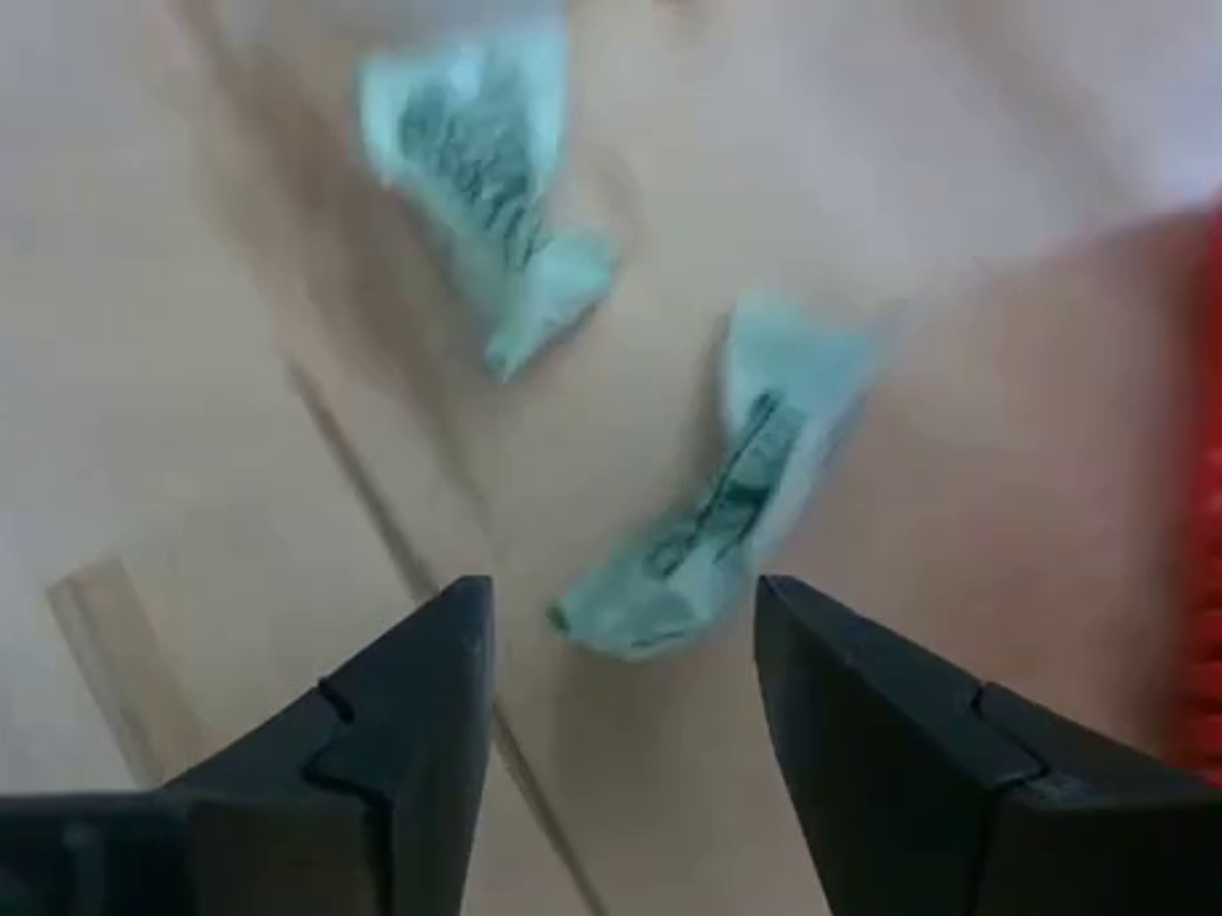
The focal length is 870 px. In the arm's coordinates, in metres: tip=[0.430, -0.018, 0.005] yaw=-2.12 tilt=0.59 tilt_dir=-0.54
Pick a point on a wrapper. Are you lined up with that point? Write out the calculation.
Wrapper: pixel (701, 533)
Spot straight below the gripper: (644, 622)
Offset right in the image ~ 0.007 m
Offset up in the image ~ 0.011 m
Image right, in the arm's axes = (cos(yaw), sin(yaw)) = (cos(-2.12), sin(-2.12)) = (-0.522, -0.853)
Image up, in the arm's axes = (-sin(yaw), cos(yaw)) = (0.853, -0.522)
Move = offset right * image right + offset up * image up = 0.007 * (-0.522, -0.853) + 0.011 * (0.853, -0.522) = (0.006, -0.012) m
Target = tip + move = (0.430, -0.018) + (0.006, -0.012) = (0.436, -0.030) m
Distance to move = sqrt(0.006**2 + (-0.012)**2) = 0.013 m
Lined up (within 0.02 m)? 0.013 < 0.02, so yes
